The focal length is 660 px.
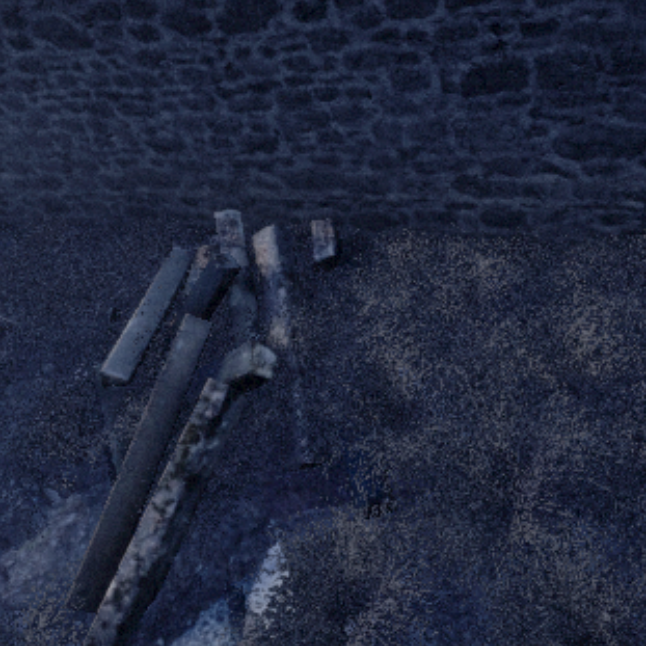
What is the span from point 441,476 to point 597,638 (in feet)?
3.88

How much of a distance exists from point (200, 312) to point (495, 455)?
241cm

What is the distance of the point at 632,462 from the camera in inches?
149

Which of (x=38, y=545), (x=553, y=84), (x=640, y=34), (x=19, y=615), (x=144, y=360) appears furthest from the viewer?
(x=144, y=360)

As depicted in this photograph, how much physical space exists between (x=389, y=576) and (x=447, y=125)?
279 cm

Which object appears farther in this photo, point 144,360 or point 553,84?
point 144,360

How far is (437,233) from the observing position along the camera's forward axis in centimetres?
521

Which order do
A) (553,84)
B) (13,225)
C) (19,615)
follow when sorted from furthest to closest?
(13,225) → (19,615) → (553,84)

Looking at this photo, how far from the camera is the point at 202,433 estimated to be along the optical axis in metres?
4.36

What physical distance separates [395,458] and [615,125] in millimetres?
2442

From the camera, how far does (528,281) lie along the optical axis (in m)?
4.75

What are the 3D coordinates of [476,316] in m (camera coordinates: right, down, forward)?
(1.10, -0.06, 4.67)

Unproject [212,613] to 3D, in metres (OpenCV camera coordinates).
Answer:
(-0.63, 1.69, 4.19)

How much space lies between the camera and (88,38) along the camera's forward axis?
4.85 m

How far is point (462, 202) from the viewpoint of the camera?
485 cm

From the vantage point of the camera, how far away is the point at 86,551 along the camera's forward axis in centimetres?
446

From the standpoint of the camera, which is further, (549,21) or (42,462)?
(42,462)

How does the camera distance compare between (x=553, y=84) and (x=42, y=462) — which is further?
(x=42, y=462)

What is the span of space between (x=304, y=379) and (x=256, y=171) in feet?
5.84

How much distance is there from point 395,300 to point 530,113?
5.36 ft

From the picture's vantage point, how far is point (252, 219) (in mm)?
5895

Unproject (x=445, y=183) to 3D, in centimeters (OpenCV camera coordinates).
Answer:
(91, -104, 475)

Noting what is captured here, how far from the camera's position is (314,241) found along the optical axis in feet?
17.9
